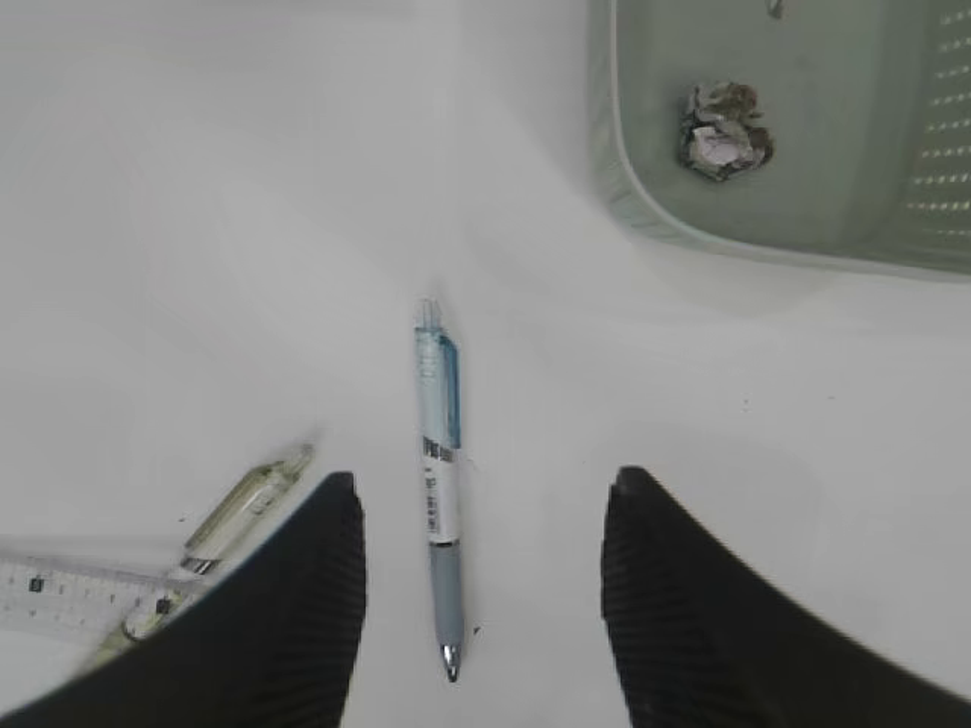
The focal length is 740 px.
Should the TCP slide left or right to align with the blue pen located at (437, 478)?
Answer: left
Should the TCP slide left or right to align with the paper ball located at (724, 131)?
Answer: right
How far into the scene is the paper ball located at (724, 131), counting from the camera in m?
Answer: 0.270
find the forward offset of the blue pen located at (437, 478) from the fingertips along the gripper's pointing direction
Give it in m.
Answer: 0.139
